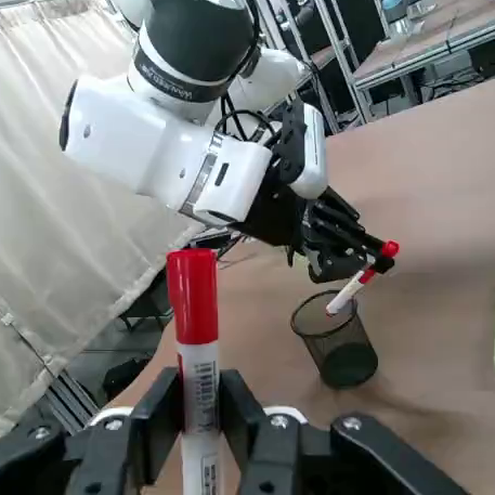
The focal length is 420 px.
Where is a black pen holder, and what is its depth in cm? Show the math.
Pixel: (336, 339)
Edge pixels: (314, 294), (359, 384)
Size in pixels = √((359 − 314)² + (384 − 294)²) = 101 px
Actual size ≈ 12.8 cm
Depth = focal length × actual size / size in pixels = 420 × 12.8 / 101 = 53.2 cm
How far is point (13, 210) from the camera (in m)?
1.331
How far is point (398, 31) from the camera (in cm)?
263.9
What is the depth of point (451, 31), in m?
2.065
